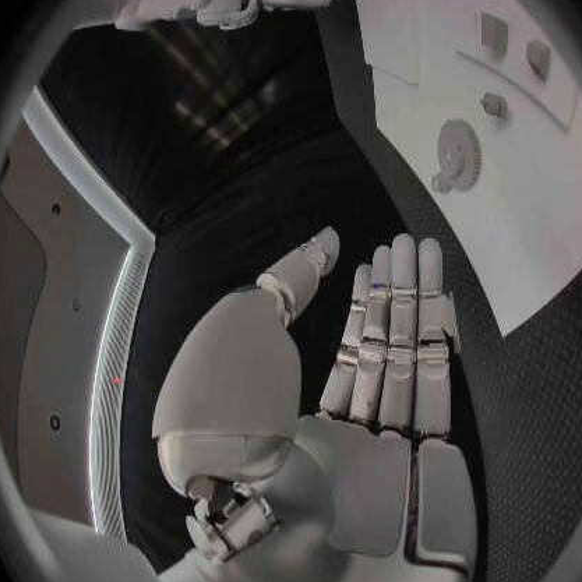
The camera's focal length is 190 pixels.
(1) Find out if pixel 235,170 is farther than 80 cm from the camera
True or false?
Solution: true
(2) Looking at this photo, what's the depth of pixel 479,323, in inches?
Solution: about 6.4 in
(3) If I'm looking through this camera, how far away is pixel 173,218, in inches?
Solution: about 67.7 in
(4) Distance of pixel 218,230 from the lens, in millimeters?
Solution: about 1511 mm
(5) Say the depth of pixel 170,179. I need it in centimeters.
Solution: about 139.8 cm
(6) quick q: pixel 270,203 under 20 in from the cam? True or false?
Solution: false
